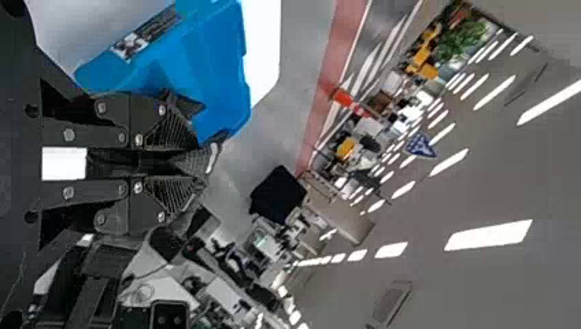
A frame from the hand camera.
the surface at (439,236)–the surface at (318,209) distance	366 cm
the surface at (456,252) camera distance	339 cm
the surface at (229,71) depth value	52 cm
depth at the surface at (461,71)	1024 cm
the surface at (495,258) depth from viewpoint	280 cm
